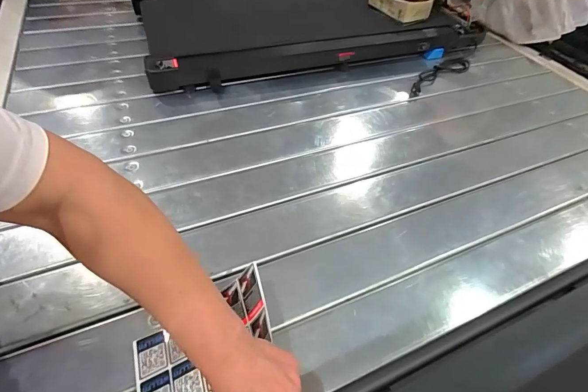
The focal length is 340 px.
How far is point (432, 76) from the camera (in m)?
0.98
